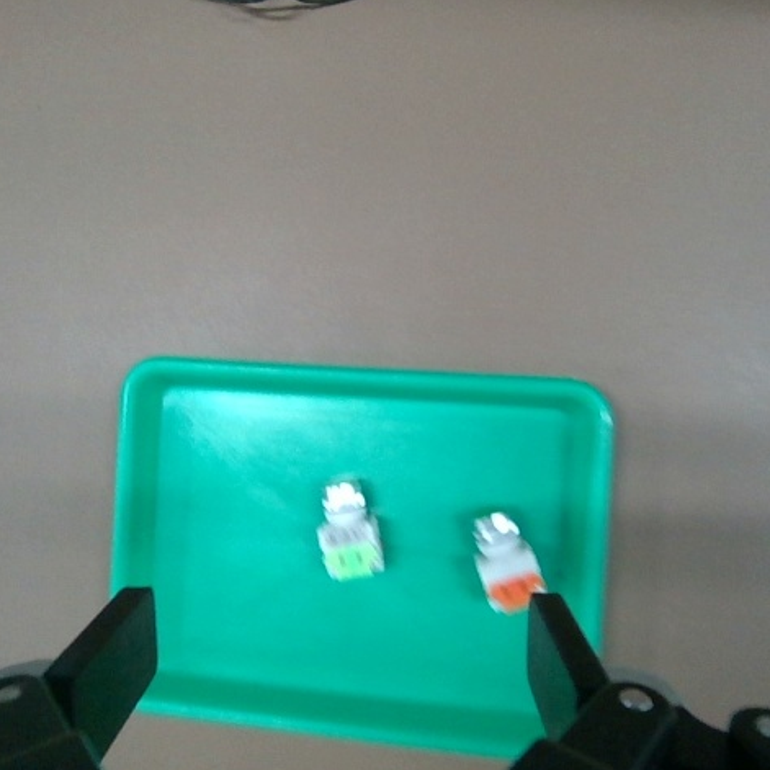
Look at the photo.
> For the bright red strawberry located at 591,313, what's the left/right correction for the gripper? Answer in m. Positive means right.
Not in view.
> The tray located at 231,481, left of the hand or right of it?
left
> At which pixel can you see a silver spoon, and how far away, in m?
Not in the image.
